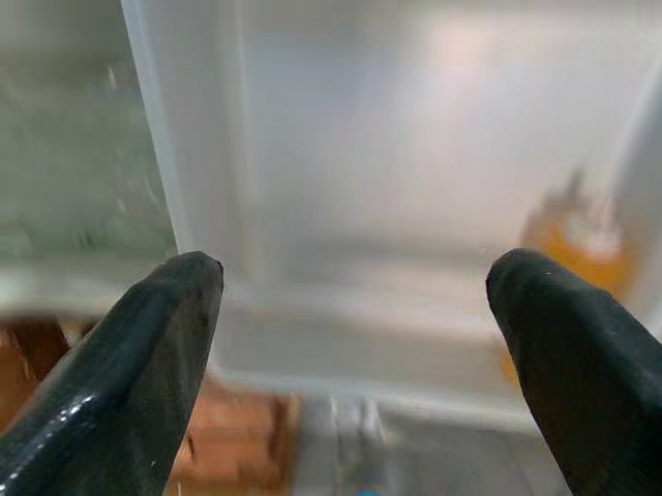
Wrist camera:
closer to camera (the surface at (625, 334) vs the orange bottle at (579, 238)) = surface at (625, 334)
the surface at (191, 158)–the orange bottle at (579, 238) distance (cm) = 28.1
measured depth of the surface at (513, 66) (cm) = 28.9
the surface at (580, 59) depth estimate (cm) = 28.1
